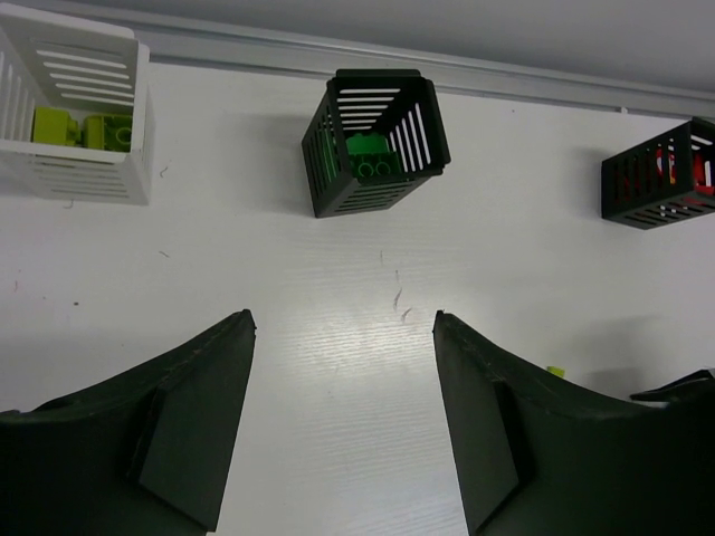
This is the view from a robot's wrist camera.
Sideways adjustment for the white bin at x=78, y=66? left 18.0 centimetres
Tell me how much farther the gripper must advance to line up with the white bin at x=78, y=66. about 20.9 centimetres
